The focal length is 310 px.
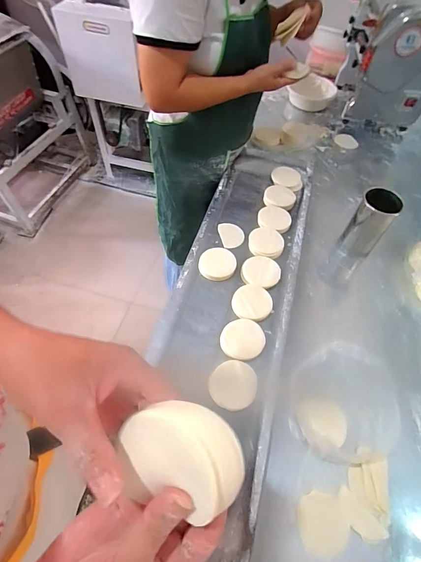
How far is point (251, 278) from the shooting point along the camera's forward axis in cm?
73.1

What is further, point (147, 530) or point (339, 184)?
point (339, 184)

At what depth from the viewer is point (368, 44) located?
1.014 meters

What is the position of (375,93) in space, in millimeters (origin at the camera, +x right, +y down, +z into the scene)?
(592, -671, 1124)

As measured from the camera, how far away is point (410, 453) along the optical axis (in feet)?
1.900

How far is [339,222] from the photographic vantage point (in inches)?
37.49

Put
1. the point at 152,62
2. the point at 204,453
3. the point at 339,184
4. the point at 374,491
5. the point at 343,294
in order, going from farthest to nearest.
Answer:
the point at 339,184 > the point at 343,294 > the point at 152,62 > the point at 374,491 > the point at 204,453

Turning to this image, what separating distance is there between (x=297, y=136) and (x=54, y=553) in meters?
1.209

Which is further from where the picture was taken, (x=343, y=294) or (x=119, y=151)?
(x=119, y=151)

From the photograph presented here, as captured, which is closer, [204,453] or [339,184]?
[204,453]

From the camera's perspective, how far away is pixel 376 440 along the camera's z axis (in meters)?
0.587

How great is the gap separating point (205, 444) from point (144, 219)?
1.883 meters

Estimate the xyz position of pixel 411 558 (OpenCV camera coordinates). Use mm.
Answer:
(318, 437, 495)

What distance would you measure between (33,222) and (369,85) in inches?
71.98

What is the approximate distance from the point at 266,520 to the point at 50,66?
7.153 feet

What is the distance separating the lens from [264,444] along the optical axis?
1.830 feet

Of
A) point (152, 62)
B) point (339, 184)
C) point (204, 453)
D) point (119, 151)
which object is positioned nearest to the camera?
point (204, 453)

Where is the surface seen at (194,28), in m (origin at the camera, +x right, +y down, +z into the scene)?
(-0.034, -0.522, 0.648)

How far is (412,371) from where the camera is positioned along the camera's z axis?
66.6cm

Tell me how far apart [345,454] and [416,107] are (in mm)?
1215

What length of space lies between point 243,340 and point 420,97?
1098 millimetres

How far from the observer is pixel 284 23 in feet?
2.415

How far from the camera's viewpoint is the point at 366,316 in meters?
0.733
